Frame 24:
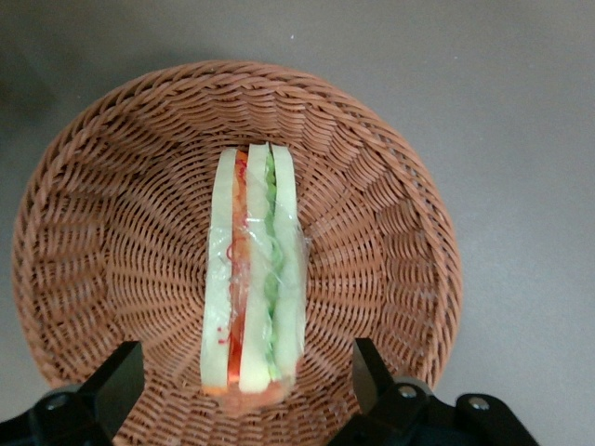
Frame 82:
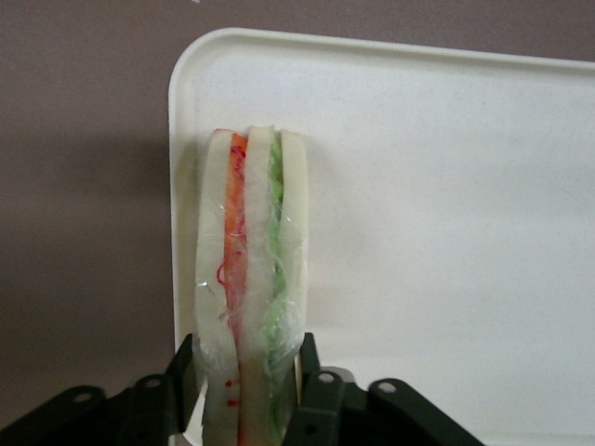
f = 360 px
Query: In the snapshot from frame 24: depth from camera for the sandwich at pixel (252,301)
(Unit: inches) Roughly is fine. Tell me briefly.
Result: Depth: 7 inches.
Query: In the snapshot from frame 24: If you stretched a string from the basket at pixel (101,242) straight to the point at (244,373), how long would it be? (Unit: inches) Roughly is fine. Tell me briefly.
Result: I'd say 7 inches.
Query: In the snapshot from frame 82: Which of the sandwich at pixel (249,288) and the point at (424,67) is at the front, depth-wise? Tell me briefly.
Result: The nearer one is the sandwich at pixel (249,288).
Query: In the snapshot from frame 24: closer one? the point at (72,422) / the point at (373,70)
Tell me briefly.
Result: That's the point at (72,422).
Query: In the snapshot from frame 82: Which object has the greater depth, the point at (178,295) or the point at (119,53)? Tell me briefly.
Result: Probably the point at (178,295).
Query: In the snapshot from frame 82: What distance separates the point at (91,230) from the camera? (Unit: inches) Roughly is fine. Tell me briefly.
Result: Looks like 8 inches.
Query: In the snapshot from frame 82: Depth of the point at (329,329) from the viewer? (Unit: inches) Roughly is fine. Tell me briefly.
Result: The point at (329,329) sits about 9 inches away.
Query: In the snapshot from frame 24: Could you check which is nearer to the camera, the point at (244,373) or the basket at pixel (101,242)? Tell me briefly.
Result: That's the point at (244,373).
